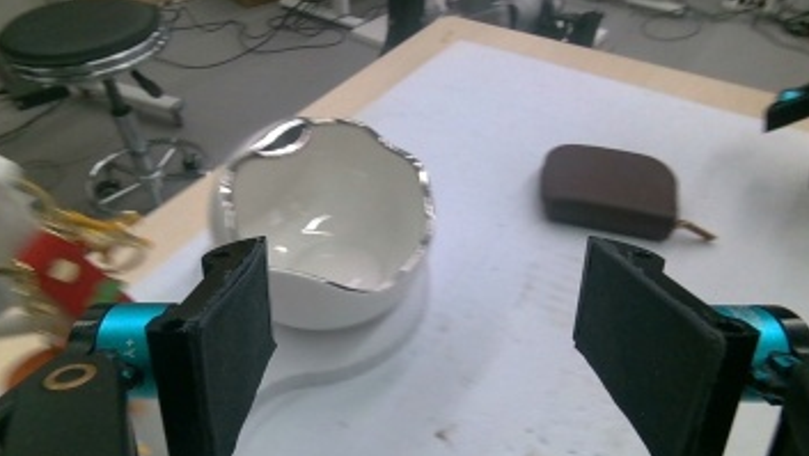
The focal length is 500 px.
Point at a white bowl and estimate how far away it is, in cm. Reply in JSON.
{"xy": [324, 191], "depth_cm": 34.5}
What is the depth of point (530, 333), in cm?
33.7
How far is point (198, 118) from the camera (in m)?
1.66
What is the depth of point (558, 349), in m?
0.33
